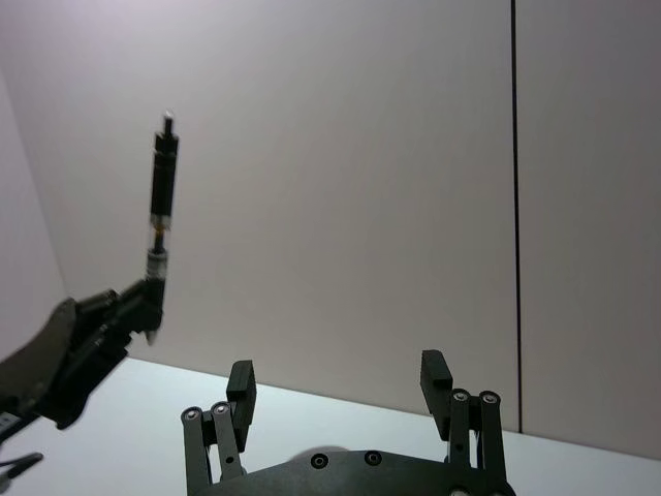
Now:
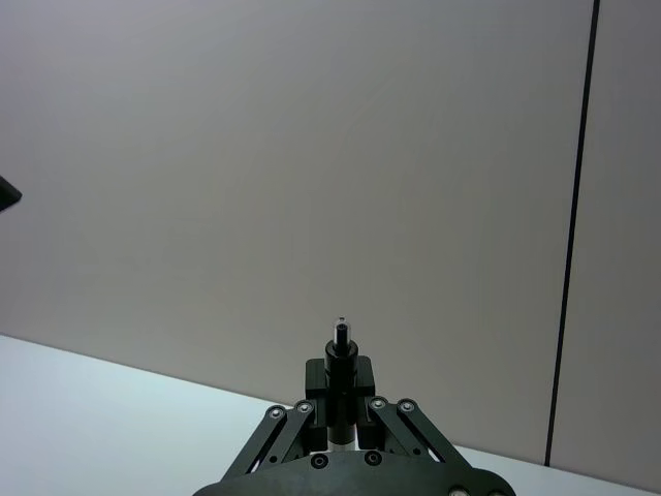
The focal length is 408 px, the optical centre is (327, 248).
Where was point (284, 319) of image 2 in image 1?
[310, 327]
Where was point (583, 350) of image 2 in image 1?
[535, 341]
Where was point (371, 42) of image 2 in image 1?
[359, 120]
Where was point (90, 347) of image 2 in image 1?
[158, 356]
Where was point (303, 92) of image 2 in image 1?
[313, 156]
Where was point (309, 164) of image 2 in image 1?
[321, 208]
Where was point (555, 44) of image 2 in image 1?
[488, 119]
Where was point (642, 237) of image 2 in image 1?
[566, 254]
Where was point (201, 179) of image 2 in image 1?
[241, 221]
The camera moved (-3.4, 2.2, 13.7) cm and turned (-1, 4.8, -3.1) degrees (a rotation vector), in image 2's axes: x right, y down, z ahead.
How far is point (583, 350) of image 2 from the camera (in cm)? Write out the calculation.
In image 1: (535, 341)
Lens distortion: small
With the camera's turn undone = (535, 341) rotated by (1, -4.8, 3.1) degrees = (488, 340)
Disparity in x = 488 - 583 = -95 px
Pixels from centre = 488 - 327 = 161 px
Depth = (focal length · move right - pixels from centre · move ahead) / disparity = (408 · (-3.4) - 161 · 13.7) / (-95) = (-1387.2 - 2205.7) / (-95) = -3592.9 / (-95) = 37.8 cm
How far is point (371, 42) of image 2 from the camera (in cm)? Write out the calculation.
In image 1: (359, 120)
Lens distortion: small
With the camera's turn undone = (359, 120) rotated by (1, -4.8, 3.1) degrees = (332, 114)
Disparity in y = 114 - 42 = 72 px
Pixels from centre = 114 - 248 = -134 px
Depth = (focal length · move down - pixels from centre · move ahead) / disparity = (408 · 2.2 - (-134) · 13.7) / 72 = (897.6 - (-1835.8)) / 72 = 2733.4 / 72 = 38.0 cm
